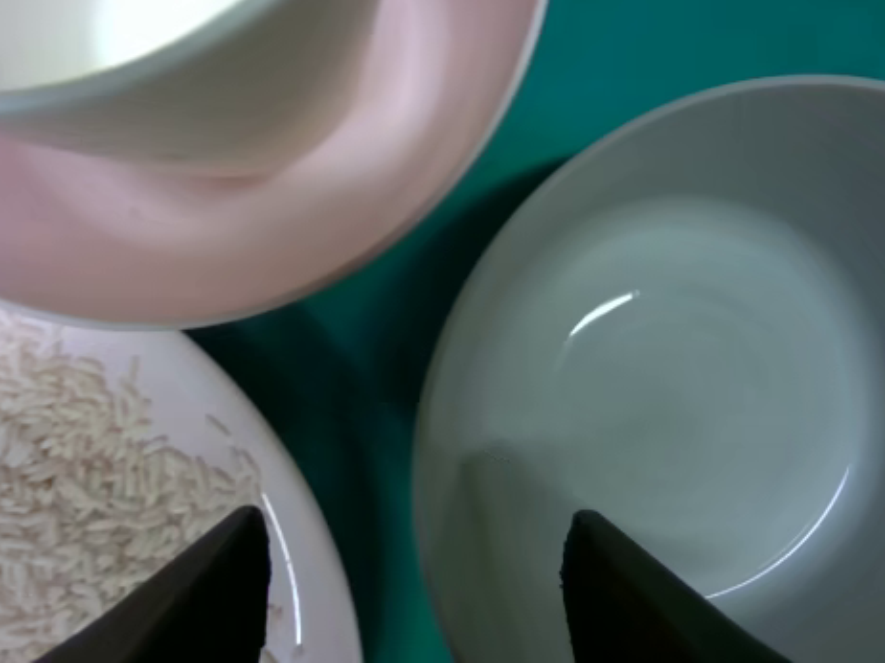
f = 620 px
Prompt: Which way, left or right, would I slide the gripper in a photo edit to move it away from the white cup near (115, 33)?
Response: Right.

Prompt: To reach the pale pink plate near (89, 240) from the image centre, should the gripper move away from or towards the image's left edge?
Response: Towards.

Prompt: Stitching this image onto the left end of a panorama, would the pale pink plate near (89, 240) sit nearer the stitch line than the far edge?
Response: No.

